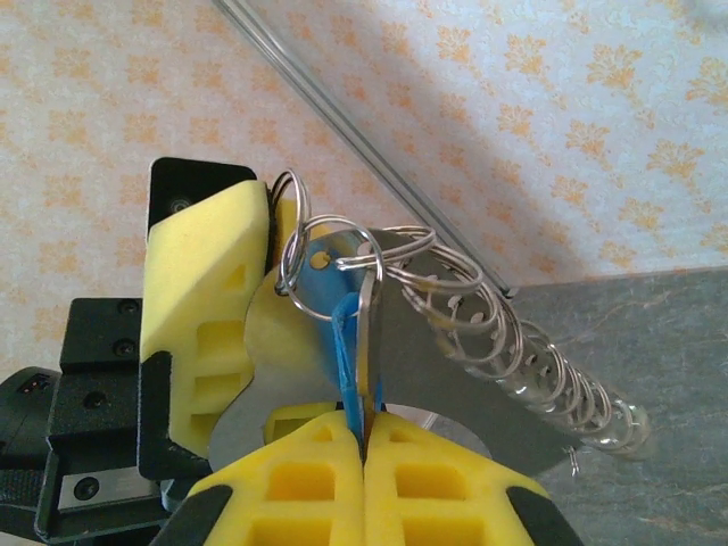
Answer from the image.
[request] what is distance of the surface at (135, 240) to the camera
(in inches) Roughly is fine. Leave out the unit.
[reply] 26
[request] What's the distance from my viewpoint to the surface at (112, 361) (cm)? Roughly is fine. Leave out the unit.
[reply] 13
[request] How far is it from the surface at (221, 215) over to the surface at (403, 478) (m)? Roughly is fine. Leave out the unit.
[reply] 0.06
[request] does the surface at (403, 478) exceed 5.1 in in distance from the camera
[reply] No
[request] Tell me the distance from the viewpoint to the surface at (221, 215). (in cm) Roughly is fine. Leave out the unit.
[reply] 9
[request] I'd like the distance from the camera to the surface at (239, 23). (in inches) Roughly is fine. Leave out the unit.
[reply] 29
